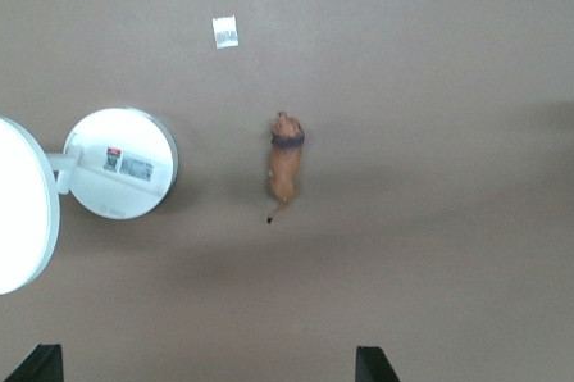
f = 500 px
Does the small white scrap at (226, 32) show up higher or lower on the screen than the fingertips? higher
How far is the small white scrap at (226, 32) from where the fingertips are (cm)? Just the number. 42.0
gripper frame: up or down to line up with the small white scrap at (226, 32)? up
